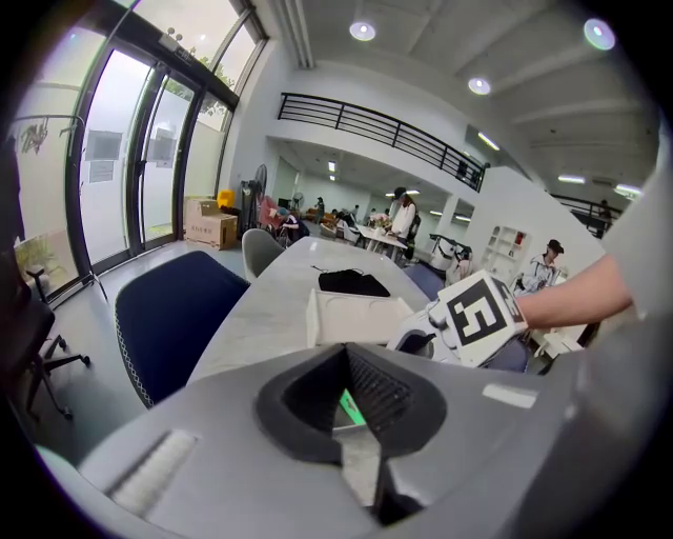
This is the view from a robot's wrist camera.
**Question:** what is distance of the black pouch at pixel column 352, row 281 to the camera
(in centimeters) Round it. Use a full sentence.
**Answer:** The z-distance from the camera to the black pouch at pixel column 352, row 281 is 56 cm.

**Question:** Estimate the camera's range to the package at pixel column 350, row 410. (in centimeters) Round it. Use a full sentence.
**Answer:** From where the picture was taken, the package at pixel column 350, row 410 is about 19 cm away.

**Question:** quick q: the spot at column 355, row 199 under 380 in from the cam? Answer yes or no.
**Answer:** yes

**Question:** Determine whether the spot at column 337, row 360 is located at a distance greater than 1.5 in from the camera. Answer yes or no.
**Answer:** yes

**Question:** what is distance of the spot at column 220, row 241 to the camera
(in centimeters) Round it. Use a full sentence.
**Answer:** The spot at column 220, row 241 sits 201 cm from the camera.

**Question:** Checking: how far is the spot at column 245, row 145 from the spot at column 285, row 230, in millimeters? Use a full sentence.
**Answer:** The actual distance between the spot at column 245, row 145 and the spot at column 285, row 230 is close to 1929 mm.

